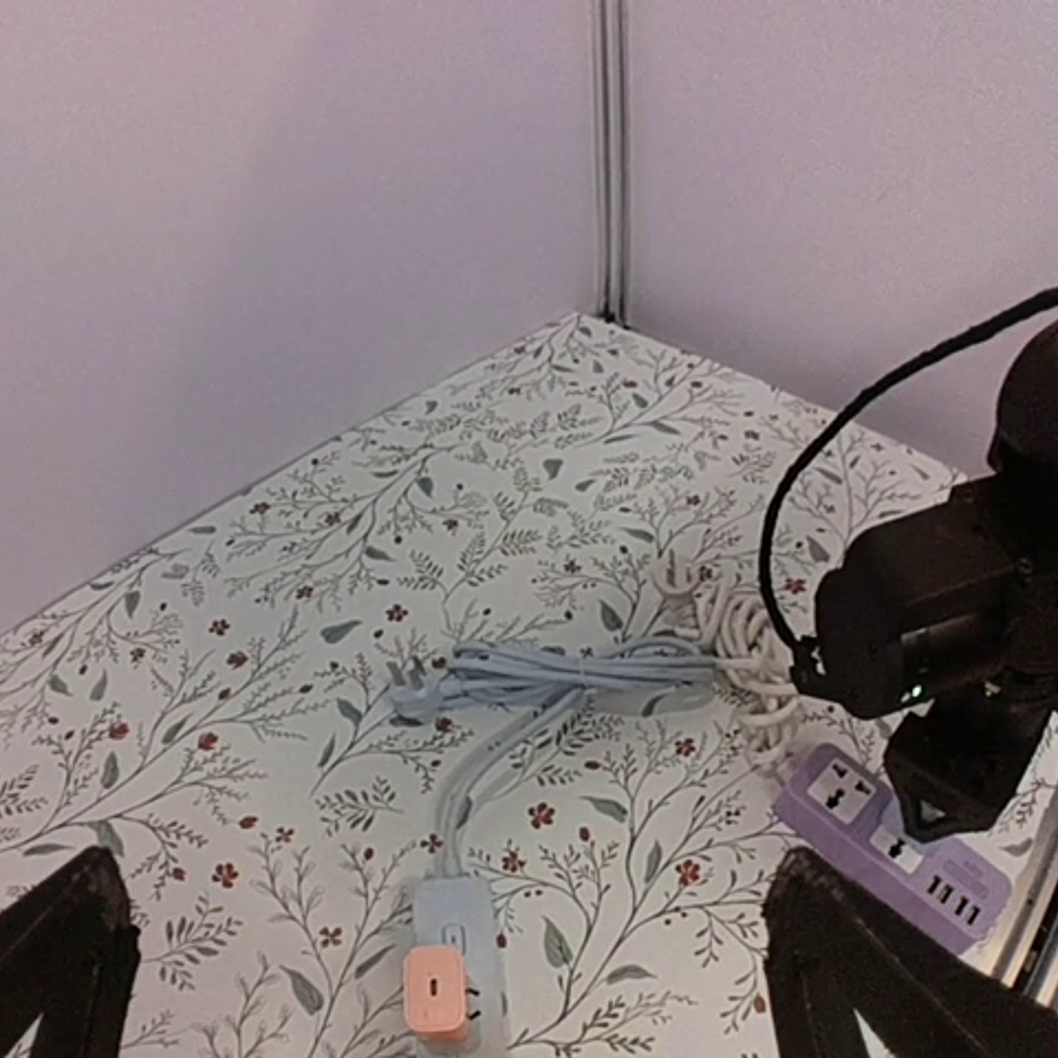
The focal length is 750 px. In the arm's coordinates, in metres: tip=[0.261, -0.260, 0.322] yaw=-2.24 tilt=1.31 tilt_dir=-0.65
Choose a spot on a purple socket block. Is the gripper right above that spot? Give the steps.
Purple socket block: pixel (944, 887)
Going straight down, the gripper lands: below the picture
Offset right in the picture ≈ 0.261 m
Offset up in the picture ≈ 0.078 m
Picture right, in the arm's axes = (cos(yaw), sin(yaw)) = (cos(-2.24), sin(-2.24)) = (-0.620, -0.784)
Picture up, in the arm's axes = (-sin(yaw), cos(yaw)) = (0.784, -0.620)
Move = offset right × picture right + offset up × picture up = 0.261 × (-0.620, -0.784) + 0.078 × (0.784, -0.620) = (-0.101, -0.253) m
New position = tip + move = (0.261, -0.260) + (-0.101, -0.253) = (0.160, -0.513) m
Length of the move = √((-0.101)² + (-0.253)²) = 0.272 m
Lined up (within 0.02 m)? 0.272 ≥ 0.02, so no
